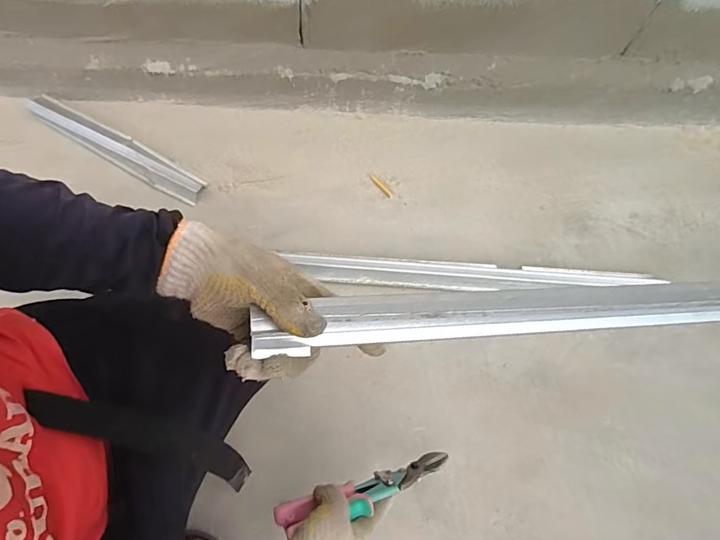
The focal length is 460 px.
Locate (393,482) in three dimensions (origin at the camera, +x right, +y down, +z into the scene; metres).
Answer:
(0.039, 0.262, 0.571)

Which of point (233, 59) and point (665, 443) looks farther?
point (233, 59)

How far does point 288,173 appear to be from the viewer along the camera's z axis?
87.6 cm

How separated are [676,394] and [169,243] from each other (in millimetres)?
825

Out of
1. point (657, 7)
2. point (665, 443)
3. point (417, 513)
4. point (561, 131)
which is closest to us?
point (417, 513)

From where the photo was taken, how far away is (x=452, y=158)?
36.58 inches

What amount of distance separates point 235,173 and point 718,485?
0.92 metres

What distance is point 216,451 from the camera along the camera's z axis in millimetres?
466

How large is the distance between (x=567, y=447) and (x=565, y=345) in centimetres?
16.1

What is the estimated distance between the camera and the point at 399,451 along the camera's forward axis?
702 millimetres

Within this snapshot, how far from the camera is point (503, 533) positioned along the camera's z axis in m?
0.67

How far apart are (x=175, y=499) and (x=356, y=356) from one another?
0.38 m

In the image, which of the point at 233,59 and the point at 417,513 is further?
the point at 233,59

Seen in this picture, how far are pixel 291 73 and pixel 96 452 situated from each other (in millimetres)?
722

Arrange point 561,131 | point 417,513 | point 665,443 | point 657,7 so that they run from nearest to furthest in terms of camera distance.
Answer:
point 417,513 → point 665,443 → point 657,7 → point 561,131

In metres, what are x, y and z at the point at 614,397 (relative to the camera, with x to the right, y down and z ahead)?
(0.405, 0.204, 0.774)

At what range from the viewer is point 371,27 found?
82.2 centimetres

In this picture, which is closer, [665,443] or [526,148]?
[665,443]

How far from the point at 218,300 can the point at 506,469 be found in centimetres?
56.0

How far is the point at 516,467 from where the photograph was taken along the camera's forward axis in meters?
0.71

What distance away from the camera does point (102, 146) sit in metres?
0.81

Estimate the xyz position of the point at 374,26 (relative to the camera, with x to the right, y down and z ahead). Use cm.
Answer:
(2.3, -43.5, 82.1)

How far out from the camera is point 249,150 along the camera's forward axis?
2.910 feet
